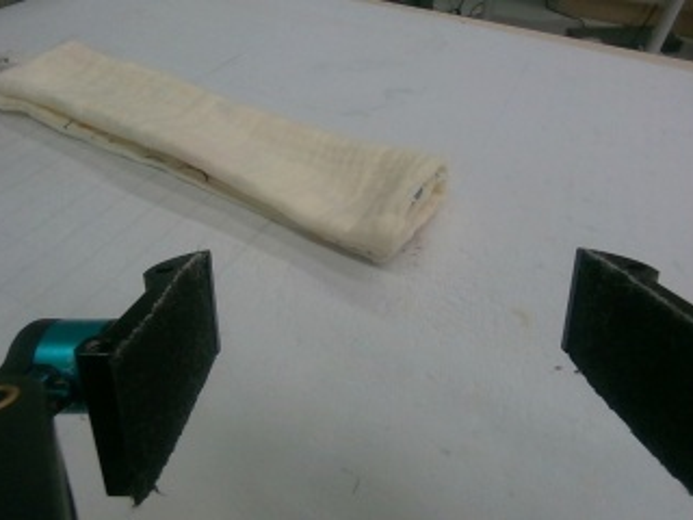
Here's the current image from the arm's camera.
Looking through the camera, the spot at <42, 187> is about 9.8 inches away.
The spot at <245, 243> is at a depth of 8.8 inches.
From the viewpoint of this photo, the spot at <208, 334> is 3.8 inches away.
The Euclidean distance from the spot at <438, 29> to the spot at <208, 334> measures 15.9 inches.
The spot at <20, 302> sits 7.7 inches from the camera.
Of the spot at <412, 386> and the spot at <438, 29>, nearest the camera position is the spot at <412, 386>.
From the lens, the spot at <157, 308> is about 3.0 inches away.
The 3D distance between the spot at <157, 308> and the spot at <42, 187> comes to 8.8 inches.
